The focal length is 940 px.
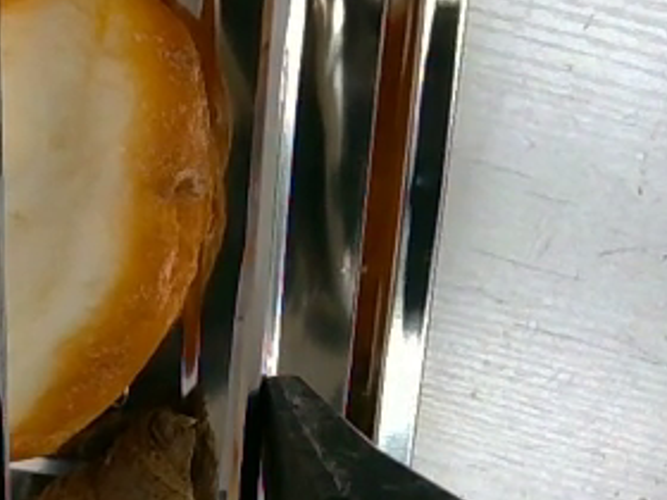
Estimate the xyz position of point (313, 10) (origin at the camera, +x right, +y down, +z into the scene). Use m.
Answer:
(-0.006, -0.062, 0.247)

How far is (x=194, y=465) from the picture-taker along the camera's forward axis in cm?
26.5

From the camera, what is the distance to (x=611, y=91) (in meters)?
0.252

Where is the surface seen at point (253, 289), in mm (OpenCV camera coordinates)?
(-23, 11, 265)

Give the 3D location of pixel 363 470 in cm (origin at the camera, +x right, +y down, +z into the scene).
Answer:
(0.3, 2.4, 10.3)

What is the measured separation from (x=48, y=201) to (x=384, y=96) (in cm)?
9.4

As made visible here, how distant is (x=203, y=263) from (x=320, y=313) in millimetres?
36

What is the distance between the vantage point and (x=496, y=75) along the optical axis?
0.828 feet

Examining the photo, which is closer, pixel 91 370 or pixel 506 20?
pixel 91 370

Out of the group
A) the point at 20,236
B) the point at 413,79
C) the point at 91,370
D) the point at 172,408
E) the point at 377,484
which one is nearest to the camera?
the point at 377,484

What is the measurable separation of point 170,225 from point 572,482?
136 mm

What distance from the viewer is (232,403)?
0.270 meters

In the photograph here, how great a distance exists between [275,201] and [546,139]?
7.1 centimetres

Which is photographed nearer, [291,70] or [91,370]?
[91,370]

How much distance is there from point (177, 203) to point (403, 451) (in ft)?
0.312

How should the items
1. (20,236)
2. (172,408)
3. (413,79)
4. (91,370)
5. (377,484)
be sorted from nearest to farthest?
1. (377,484)
2. (20,236)
3. (91,370)
4. (413,79)
5. (172,408)

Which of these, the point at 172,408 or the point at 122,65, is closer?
the point at 122,65

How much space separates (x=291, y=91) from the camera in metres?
0.252

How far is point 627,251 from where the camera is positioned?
0.854ft

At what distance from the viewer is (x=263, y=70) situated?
253 mm

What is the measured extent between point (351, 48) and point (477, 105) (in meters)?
0.036

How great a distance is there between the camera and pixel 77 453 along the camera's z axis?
10.46 inches

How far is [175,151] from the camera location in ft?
0.737
